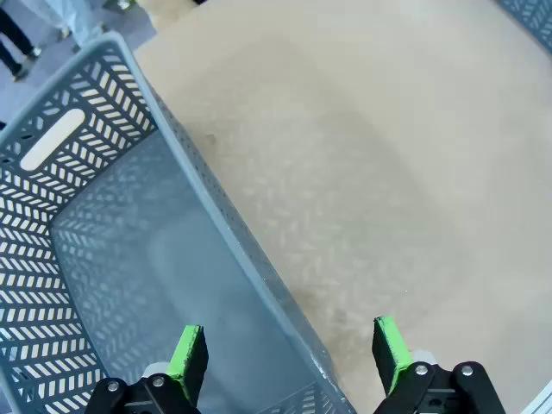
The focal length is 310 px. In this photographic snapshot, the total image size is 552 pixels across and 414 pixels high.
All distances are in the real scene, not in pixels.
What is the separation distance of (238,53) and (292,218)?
18.9cm

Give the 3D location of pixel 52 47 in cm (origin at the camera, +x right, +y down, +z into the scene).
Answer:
(-173.9, -132.6, 164.3)

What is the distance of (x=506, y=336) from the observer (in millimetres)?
214

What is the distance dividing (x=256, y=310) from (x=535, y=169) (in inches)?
11.87

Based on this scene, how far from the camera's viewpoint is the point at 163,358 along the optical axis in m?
0.25

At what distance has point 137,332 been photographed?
0.26 meters

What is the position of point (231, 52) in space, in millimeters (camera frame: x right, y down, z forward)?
(-53, -182, 301)

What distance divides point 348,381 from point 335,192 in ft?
0.52

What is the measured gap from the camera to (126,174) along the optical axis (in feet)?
0.94

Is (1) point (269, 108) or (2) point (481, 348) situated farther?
(1) point (269, 108)

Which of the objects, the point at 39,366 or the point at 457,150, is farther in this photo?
the point at 457,150

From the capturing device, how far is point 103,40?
175mm

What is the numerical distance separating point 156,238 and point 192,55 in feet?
0.68

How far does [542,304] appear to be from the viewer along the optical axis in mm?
212

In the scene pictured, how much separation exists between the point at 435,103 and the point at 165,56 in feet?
0.99

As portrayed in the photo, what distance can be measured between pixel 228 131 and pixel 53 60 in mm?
2316

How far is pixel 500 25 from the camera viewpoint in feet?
0.87

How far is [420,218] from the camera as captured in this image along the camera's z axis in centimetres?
24.5

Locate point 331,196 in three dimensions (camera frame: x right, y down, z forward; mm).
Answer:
(43, -21, 259)

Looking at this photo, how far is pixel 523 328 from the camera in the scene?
0.21m
